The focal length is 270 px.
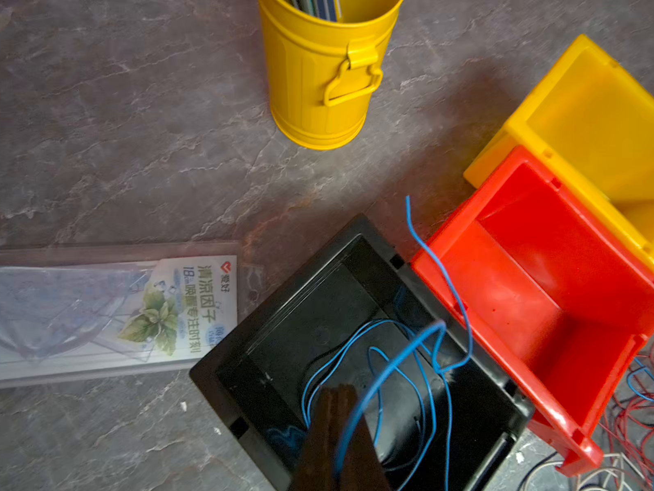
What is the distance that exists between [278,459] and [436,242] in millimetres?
133

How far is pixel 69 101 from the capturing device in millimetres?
243

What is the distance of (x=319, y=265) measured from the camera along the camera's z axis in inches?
5.98

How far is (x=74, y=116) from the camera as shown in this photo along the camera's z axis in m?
0.241

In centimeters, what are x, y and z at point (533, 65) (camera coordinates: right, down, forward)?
(23.8, -19.4, 30.5)

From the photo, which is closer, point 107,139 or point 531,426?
point 531,426

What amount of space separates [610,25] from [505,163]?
1.164ft

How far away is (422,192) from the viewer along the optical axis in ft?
0.840

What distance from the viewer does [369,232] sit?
0.520 feet

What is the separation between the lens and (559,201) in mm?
183

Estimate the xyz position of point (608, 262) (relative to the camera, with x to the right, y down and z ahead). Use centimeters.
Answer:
(19.6, 1.1, 18.3)

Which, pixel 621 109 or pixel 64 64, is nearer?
pixel 621 109

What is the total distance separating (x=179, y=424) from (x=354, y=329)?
0.453ft

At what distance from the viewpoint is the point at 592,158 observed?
0.260 metres

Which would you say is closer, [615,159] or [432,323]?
[432,323]

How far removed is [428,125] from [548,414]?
9.37 inches

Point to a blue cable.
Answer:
(390, 366)

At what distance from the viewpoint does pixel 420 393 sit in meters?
0.212
